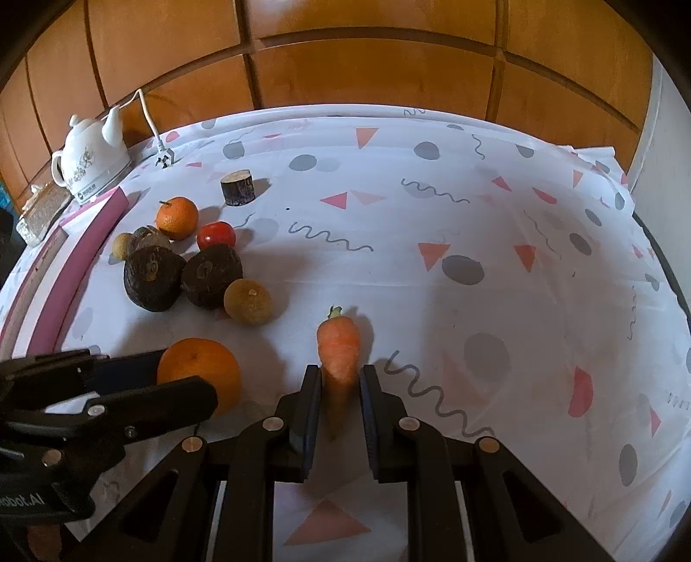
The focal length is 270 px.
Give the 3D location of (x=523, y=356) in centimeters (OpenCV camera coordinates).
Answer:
(10.7, 3.2, 12.5)

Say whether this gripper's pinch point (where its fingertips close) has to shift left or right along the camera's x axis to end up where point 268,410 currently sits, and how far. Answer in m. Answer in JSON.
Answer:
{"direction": "left", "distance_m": 0.036}

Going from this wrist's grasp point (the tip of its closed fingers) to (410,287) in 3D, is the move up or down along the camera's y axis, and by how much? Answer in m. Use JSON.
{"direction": "up", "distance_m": 0.045}

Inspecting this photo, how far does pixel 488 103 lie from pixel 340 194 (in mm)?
330

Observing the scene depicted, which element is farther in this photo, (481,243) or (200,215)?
(200,215)

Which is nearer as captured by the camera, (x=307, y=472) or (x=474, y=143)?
(x=307, y=472)

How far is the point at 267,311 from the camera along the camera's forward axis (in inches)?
5.56

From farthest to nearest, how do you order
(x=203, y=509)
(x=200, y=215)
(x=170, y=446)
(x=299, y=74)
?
(x=299, y=74) → (x=200, y=215) → (x=170, y=446) → (x=203, y=509)

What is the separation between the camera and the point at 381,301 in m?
0.155

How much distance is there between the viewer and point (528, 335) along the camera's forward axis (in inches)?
5.22

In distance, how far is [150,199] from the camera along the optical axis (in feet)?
0.816

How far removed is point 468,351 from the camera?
0.132 metres

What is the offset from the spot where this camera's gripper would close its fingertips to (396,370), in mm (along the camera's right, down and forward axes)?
(27, -2, 0)

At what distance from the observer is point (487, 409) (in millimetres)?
111

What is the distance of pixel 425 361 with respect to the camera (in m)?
0.131

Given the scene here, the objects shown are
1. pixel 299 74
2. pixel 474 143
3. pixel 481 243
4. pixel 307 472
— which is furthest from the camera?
pixel 299 74

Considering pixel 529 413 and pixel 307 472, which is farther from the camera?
pixel 529 413

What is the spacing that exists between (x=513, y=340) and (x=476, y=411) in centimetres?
5.2

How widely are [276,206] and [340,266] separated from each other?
9.5 cm

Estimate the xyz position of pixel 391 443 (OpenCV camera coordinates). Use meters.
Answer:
(0.016, 0.044, 0.073)

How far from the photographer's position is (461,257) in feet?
0.569

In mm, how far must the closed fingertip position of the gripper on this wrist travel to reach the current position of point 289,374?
27

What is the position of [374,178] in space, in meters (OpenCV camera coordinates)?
(0.034, -0.119, 0.238)

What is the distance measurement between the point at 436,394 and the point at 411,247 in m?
0.104

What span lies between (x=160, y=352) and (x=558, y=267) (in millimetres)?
285

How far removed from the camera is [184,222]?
0.611 ft

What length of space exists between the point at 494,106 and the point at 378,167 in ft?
0.903
